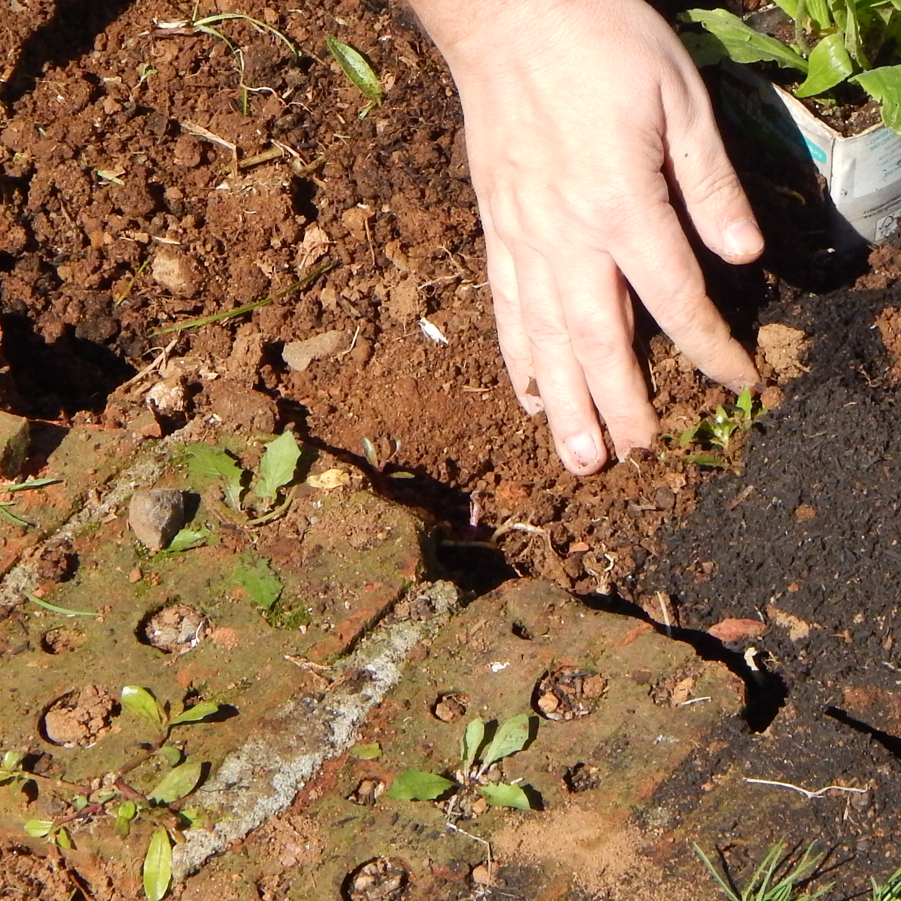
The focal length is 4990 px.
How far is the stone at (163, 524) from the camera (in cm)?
189.1
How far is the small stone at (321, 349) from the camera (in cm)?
199.6
